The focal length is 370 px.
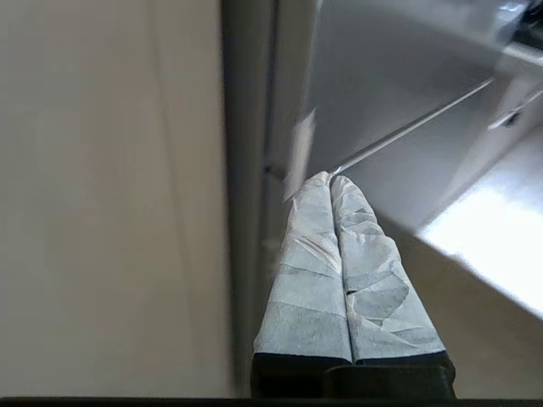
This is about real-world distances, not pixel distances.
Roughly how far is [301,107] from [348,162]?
0.568 ft

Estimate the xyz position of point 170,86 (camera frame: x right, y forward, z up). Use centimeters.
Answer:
(-7.7, 29.1, 9.0)

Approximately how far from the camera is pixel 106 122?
272 mm

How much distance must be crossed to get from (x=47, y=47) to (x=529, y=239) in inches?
75.97

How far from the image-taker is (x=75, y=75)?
24.2 centimetres

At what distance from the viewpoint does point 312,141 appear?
44.3 cm

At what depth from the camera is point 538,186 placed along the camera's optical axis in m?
1.92

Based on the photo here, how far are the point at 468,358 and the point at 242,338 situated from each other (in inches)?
35.75

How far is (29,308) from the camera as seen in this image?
12.40 inches

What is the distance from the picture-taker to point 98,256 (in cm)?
33.2

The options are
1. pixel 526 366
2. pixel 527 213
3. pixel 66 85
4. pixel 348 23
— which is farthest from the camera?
pixel 527 213

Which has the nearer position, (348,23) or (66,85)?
(66,85)

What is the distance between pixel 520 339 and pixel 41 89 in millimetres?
1519

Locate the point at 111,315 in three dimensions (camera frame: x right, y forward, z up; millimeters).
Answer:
(-161, 384, -114)

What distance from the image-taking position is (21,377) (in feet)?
1.16

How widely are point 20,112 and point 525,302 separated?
1642 millimetres

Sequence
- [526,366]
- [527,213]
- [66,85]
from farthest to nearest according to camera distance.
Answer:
[527,213], [526,366], [66,85]

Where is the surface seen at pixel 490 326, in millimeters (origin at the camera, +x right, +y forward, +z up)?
(785, 1269, -442)

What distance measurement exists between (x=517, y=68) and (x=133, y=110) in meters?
0.72

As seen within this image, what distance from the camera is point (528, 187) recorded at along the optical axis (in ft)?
6.26

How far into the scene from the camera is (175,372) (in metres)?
0.54

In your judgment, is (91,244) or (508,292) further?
(508,292)
